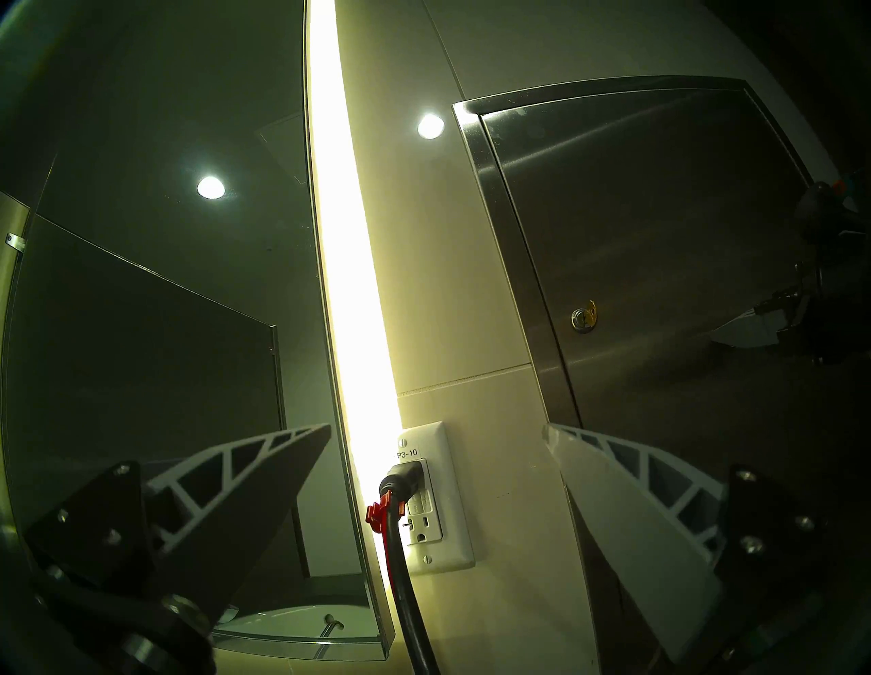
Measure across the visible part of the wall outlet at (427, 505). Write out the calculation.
Real span: about 12.0 cm
Edges: (410, 428), (443, 571)
Span in pixels = sqrt((443 - 410)^2 + (571 - 428)^2) = 147 px
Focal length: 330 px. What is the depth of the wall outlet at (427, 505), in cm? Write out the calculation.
Depth = focal length * real span / span in pixels = 330 * 12.0 / 147 = 26.9 cm
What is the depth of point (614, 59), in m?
0.35
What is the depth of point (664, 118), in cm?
32.2
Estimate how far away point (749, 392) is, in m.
0.26
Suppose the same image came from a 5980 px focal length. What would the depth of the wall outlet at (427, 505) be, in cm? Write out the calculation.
Depth = focal length * real span / span in pixels = 5980 * 12.0 / 147 = 488.2 cm
